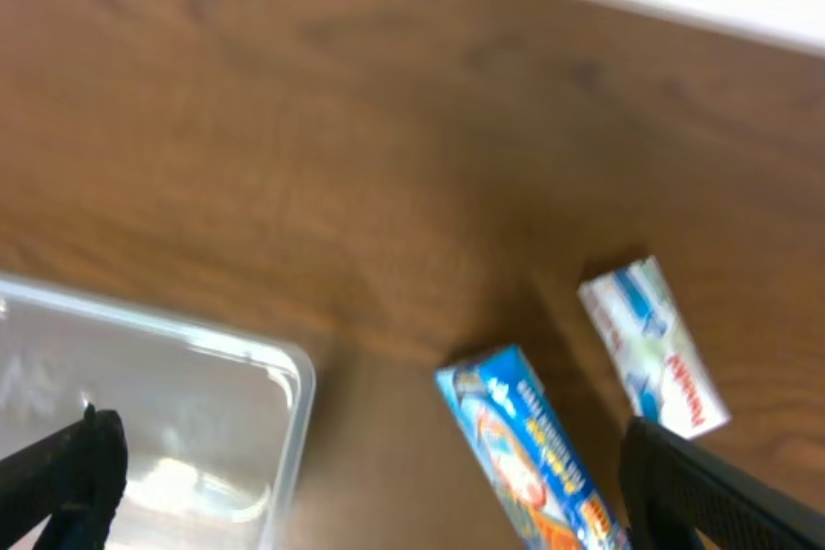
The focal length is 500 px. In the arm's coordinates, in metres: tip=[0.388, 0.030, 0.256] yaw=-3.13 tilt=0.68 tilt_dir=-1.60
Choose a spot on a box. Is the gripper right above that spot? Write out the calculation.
Box: at (492, 389)
Going straight down, the gripper lands at: (359, 415)
Offset right in the picture ≈ 0.068 m
Offset up in the picture ≈ 0.016 m
Picture right, in the arm's axes = (cos(yaw), sin(yaw)) = (cos(-3.13), sin(-3.13)) = (-1.000, -0.012)
Picture up, in the arm's axes = (-sin(yaw), cos(yaw)) = (0.012, -1.000)
Move = offset right · picture right + offset up · picture up = 0.068 · (-1.000, -0.012) + 0.016 · (0.012, -1.000) = (-0.068, -0.017) m
Goal = tip + move = (0.388, 0.030) + (-0.068, -0.017) = (0.320, 0.013) m
Length of the move = √((-0.068)² + (-0.017)²) = 0.070 m
Lined up (within 0.02 m)? 0.070 ≥ 0.02, so no
